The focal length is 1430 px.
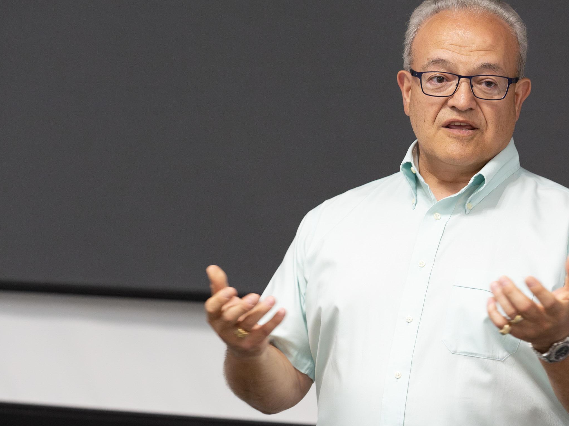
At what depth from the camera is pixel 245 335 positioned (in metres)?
2.44

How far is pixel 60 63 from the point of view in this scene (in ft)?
15.7

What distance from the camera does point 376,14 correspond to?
448 centimetres

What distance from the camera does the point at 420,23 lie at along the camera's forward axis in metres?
2.88

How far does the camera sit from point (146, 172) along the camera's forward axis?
15.4 feet

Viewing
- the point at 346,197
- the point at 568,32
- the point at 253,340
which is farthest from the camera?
the point at 568,32

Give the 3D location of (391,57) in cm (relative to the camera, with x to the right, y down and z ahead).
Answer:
(33, -49, 448)

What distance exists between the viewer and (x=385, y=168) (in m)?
4.46

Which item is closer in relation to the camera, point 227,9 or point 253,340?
point 253,340

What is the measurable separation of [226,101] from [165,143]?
25 cm

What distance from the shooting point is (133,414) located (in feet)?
15.8

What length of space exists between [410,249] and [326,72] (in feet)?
6.18

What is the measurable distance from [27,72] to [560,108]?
70.0 inches

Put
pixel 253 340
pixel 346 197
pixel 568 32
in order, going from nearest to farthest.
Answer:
1. pixel 253 340
2. pixel 346 197
3. pixel 568 32

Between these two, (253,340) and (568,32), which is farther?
(568,32)

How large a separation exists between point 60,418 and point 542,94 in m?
1.93

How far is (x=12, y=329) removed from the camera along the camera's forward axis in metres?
4.91

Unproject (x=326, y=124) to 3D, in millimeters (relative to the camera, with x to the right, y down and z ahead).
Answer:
(132, -279, 4536)

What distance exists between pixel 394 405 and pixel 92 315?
2478 millimetres

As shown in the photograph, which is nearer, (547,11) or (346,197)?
(346,197)

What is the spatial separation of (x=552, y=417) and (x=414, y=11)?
1.05 meters

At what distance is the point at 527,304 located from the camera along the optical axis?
1.95 meters

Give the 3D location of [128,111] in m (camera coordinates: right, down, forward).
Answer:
(-0.51, -0.33, 4.71)
